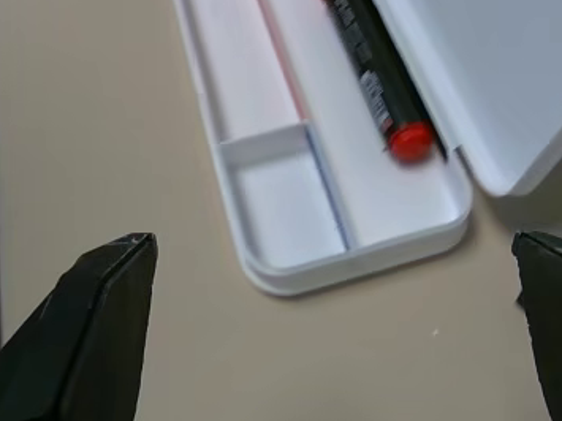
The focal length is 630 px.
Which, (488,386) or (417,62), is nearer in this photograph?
(488,386)

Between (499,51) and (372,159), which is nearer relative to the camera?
(499,51)

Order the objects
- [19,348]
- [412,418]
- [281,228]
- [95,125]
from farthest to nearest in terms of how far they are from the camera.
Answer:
[95,125] → [281,228] → [412,418] → [19,348]

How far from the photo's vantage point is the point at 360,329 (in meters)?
0.23

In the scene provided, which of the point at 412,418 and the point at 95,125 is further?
the point at 95,125

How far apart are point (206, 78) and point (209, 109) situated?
2.6 cm

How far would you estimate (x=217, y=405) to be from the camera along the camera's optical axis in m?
0.22

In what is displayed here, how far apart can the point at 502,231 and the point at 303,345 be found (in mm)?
89

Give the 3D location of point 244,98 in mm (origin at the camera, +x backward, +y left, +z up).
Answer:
(-281, 16, 50)

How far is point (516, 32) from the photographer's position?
8.08 inches

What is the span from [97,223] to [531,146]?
0.17 m

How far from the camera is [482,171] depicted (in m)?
0.22

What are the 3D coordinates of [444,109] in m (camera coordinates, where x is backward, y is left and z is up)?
(-0.244, -0.064, 0.039)

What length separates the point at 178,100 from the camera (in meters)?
0.29

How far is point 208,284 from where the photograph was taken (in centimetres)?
24.4

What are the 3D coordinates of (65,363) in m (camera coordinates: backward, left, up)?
(-0.091, 0.031, -0.022)

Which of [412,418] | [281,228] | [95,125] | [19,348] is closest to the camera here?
[19,348]

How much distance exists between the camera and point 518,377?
0.698 feet

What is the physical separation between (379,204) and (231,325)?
73 mm

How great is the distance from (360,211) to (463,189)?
0.129 feet

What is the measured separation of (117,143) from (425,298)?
152 millimetres

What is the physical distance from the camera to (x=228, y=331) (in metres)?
0.23

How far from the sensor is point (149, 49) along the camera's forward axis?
31.4 centimetres
